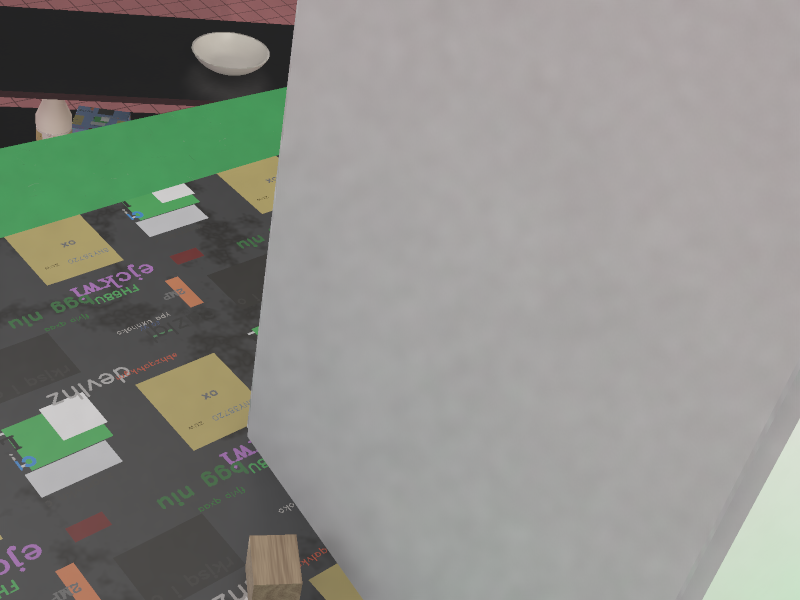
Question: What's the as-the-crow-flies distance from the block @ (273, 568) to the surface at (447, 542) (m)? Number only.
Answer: 0.109

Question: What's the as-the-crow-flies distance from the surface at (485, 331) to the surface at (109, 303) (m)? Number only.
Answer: 0.378

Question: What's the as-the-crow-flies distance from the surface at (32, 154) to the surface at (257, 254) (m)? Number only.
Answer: 0.202

